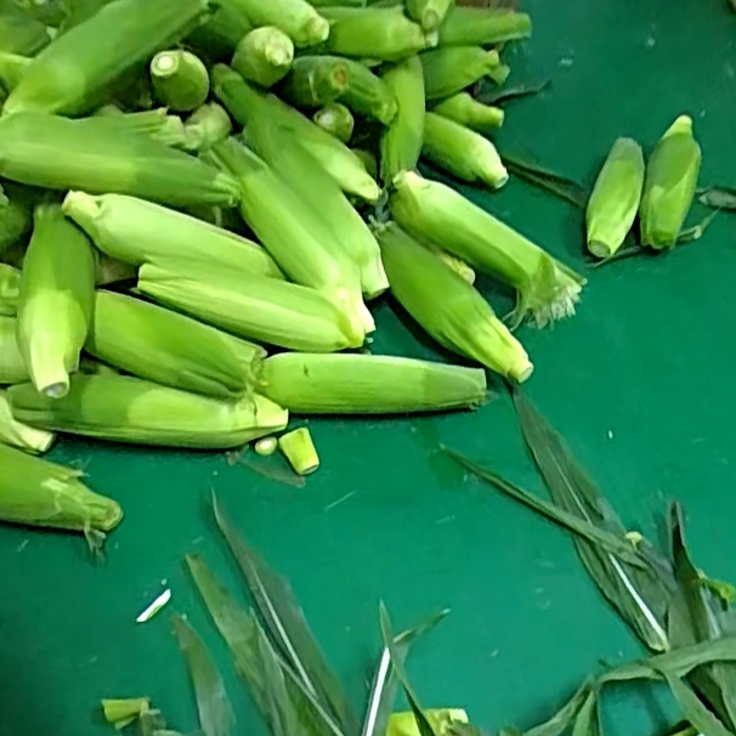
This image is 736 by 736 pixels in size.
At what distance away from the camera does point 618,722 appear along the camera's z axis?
476 millimetres

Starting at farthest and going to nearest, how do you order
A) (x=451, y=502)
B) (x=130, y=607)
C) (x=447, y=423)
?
(x=447, y=423)
(x=451, y=502)
(x=130, y=607)

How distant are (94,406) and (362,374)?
0.227 metres

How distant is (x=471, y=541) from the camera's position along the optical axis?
1.856ft

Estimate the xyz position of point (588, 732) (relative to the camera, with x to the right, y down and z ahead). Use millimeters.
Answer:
(133, 219, 428)

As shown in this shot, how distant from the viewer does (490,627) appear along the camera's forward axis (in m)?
0.521

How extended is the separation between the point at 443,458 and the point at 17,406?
1.194 ft

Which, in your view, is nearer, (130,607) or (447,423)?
(130,607)

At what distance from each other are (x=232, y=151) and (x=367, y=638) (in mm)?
484

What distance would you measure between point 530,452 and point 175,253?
35.7cm

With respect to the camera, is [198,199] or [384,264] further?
[384,264]

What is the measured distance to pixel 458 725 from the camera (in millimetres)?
399

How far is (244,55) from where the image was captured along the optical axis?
74.2 cm

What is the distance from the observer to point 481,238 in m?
0.706

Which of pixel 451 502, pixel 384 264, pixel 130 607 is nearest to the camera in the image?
pixel 130 607

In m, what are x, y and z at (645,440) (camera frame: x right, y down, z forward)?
(0.253, 0.066, 0.650)

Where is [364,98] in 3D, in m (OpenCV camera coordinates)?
(-0.003, -0.294, 0.777)

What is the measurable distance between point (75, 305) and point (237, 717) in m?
0.327

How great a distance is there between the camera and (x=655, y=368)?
70.7 centimetres

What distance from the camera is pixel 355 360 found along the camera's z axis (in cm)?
63.3

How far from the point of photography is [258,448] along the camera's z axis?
61.9cm

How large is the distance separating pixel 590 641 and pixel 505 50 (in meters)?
0.797

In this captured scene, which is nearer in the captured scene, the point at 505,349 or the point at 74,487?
the point at 74,487
